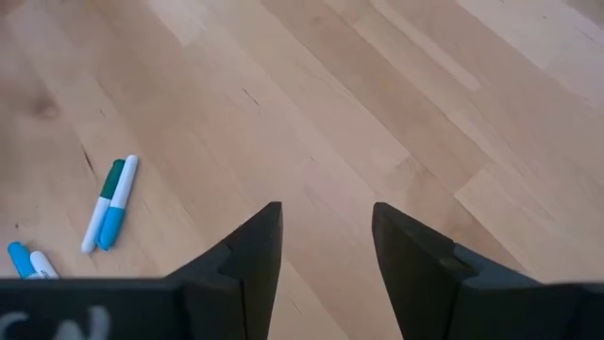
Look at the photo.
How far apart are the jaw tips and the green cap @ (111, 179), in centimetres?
25.5 centimetres
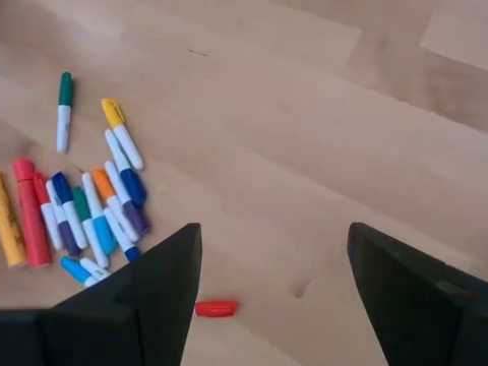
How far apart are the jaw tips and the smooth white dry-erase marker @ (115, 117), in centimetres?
28.6 centimetres
